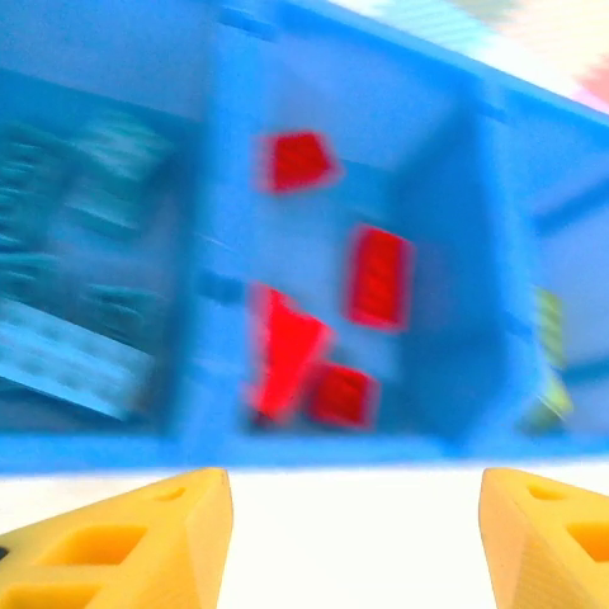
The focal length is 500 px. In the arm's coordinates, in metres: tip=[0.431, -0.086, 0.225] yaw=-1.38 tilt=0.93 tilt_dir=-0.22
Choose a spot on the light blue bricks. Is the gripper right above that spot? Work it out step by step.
Light blue bricks: pixel (60, 357)
Going straight down, the gripper lands at: (175, 498)
Gap right in the image ≈ -0.064 m
Gap up in the image ≈ 0.061 m
Image right, in the arm's axes = (cos(yaw), sin(yaw)) = (cos(-1.38), sin(-1.38)) = (0.190, -0.982)
Image up, in the arm's axes = (-sin(yaw), cos(yaw)) = (0.982, 0.190)
Move = gap right × image right + gap up × image up = -0.064 × (0.190, -0.982) + 0.061 × (0.982, 0.190) = (0.048, 0.074) m
Goal = tip + move = (0.431, -0.086) + (0.048, 0.074) = (0.479, -0.012) m
Length of the move = √(0.048² + 0.074²) = 0.088 m
Lined up (within 0.02 m)? 0.088 ≥ 0.02, so no
